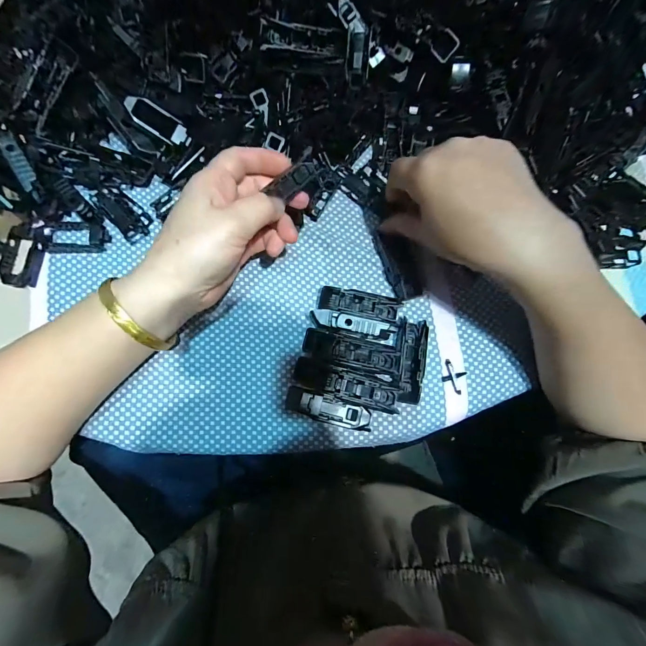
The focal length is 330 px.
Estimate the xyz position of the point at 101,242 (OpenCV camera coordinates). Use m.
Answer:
(-0.180, -0.065, 0.266)

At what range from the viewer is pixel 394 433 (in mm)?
259

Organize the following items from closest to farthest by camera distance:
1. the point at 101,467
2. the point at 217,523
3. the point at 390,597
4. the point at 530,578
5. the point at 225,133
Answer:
the point at 530,578
the point at 390,597
the point at 217,523
the point at 225,133
the point at 101,467

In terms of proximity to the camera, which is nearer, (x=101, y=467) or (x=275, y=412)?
(x=275, y=412)

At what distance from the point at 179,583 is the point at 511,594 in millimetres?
198

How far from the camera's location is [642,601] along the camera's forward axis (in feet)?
0.573

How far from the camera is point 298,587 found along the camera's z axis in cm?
22.8

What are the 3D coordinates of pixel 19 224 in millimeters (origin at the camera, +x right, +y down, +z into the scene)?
(-236, -77, 255)

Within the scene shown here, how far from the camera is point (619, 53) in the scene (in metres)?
0.278

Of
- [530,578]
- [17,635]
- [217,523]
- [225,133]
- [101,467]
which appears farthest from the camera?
[101,467]

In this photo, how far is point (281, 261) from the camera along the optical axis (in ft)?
0.901

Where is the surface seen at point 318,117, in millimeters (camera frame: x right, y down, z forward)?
(-4, -161, 256)

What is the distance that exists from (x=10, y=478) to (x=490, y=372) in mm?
340

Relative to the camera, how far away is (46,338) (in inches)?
7.79

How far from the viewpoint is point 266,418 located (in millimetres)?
253

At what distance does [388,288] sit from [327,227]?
2.94 inches

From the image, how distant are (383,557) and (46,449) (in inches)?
9.76

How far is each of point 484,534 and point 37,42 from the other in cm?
49.4

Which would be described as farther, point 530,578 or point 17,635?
point 530,578

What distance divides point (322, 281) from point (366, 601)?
231 millimetres

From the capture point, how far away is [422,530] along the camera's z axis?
264 millimetres

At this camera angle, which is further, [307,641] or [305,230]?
[305,230]

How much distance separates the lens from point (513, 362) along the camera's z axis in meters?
0.273
